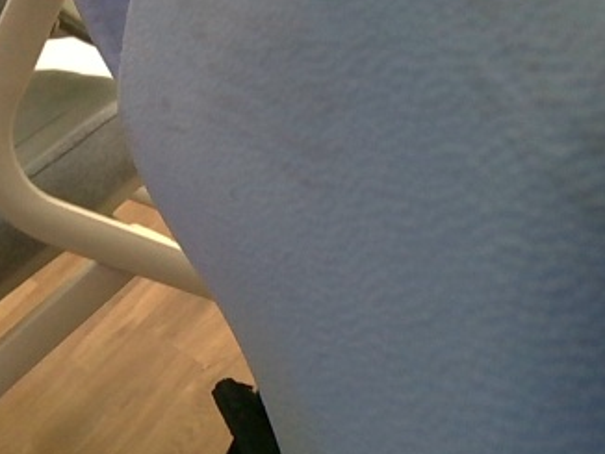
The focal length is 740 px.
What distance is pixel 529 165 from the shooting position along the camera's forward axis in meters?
0.062

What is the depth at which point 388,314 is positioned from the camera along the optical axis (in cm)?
6.9

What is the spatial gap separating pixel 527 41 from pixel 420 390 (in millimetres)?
31

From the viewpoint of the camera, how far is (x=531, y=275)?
0.205 feet

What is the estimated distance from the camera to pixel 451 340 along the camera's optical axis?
6.6 centimetres

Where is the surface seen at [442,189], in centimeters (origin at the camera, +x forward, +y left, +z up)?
(6.7, -1.2, 0.3)

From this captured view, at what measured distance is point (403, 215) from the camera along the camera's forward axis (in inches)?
2.70

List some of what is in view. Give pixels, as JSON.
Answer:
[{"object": "office chair", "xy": [12, 126]}]

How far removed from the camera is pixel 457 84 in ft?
0.216

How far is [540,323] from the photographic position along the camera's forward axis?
0.062m

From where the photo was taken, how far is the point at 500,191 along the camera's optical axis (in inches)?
2.51

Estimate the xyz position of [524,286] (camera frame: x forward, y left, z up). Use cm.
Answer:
(6.3, -1.8, -0.5)
